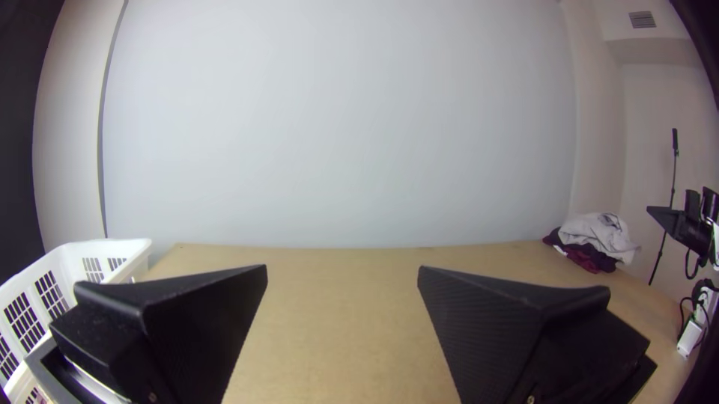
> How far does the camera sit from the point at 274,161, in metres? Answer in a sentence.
From the viewpoint of this photo, the point at 274,161 is 0.633 m away.
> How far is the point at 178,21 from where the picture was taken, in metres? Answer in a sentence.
In camera coordinates, the point at 178,21 has a depth of 0.503 m.
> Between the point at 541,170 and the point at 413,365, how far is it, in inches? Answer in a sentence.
The estimated distance from the point at 541,170 to the point at 413,365 is 32.9 in.
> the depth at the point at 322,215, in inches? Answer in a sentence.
Measured from the camera, the point at 322,215 is 26.6 in away.
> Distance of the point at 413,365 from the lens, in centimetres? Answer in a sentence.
Along the camera's viewing axis, the point at 413,365 is 24.6 cm out.
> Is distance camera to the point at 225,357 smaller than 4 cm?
Nope.
